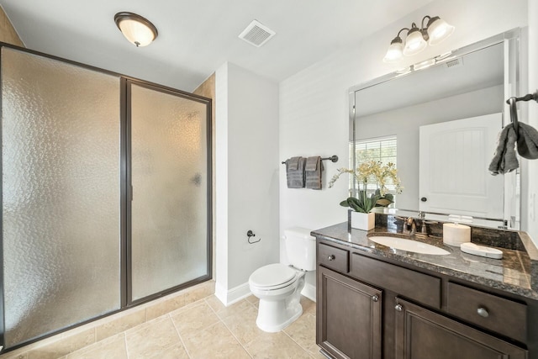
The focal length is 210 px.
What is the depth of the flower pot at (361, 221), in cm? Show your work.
Opposite edges: (350, 221), (375, 221)
Actual size ≈ 18.3 cm
Size in the image = 375 - 350 = 25 px
Distance from the camera = focal length · actual size / size in the image = 210 · 18.3 / 25 = 153.7 cm
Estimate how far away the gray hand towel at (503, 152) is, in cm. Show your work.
Opposite edges: (506, 125), (509, 172)
Actual size ≈ 20.9 cm
Size in the image = √((509 - 506)² + (172 - 125)²) = 47 px
Distance from the camera = focal length · actual size / size in the image = 210 · 20.9 / 47 = 93.4 cm
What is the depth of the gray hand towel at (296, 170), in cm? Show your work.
Opposite edges: (295, 156), (294, 188)
Actual size ≈ 34.0 cm
Size in the image = √((295 - 294)² + (188 - 156)²) = 32 px
Distance from the camera = focal length · actual size / size in the image = 210 · 34.0 / 32 = 223.1 cm
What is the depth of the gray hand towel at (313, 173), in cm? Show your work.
Opposite edges: (313, 156), (313, 190)
Actual size ≈ 33.3 cm
Size in the image = 190 - 156 = 34 px
Distance from the camera = focal length · actual size / size in the image = 210 · 33.3 / 34 = 205.7 cm
